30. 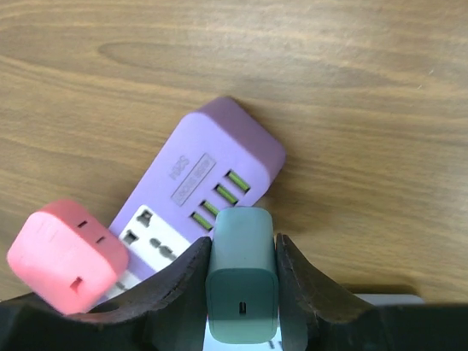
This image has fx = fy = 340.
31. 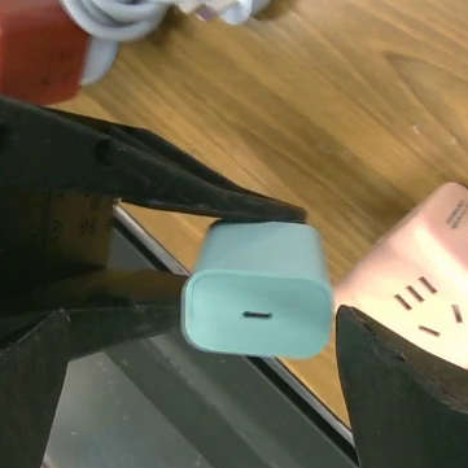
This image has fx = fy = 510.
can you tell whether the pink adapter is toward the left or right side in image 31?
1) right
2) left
1
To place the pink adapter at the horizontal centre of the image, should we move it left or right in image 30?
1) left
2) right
2
